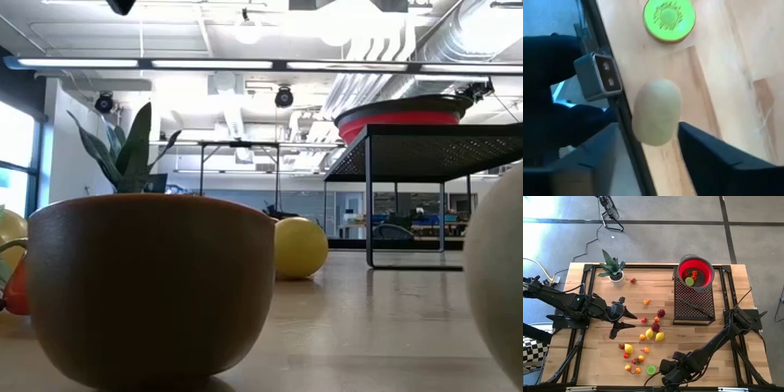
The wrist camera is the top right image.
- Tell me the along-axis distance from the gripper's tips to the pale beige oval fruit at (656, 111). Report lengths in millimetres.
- ~46 mm
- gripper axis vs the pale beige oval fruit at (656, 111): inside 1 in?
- Yes
